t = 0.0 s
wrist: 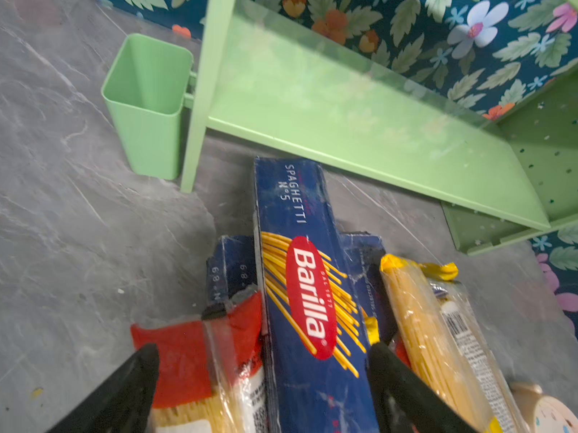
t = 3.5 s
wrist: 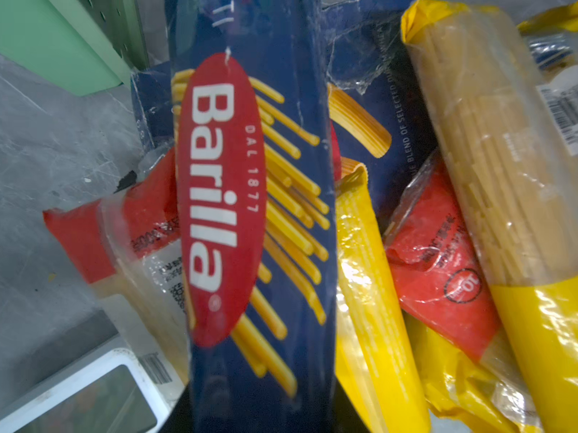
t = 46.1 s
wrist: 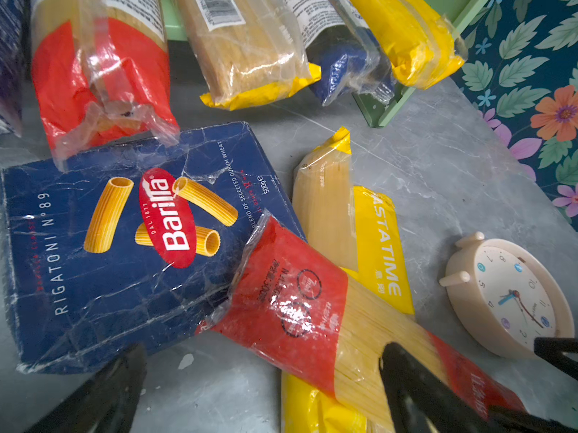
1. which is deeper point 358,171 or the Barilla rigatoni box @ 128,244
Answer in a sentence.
Point 358,171 sits farther back.
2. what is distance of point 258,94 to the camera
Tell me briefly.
Estimated at 157mm.
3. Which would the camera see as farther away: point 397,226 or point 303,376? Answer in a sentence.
Point 397,226 lies farther out.
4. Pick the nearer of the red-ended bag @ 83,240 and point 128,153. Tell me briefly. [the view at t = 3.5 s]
The red-ended bag @ 83,240, it seems.
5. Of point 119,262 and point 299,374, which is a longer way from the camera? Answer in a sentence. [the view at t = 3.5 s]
The farther one is point 119,262.
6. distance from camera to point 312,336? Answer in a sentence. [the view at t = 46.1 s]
The camera is 166mm from point 312,336.
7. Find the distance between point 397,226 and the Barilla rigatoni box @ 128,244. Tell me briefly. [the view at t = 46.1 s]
Best guess: 282mm.
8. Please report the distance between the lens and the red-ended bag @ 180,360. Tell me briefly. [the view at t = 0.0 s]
Depth: 147mm.
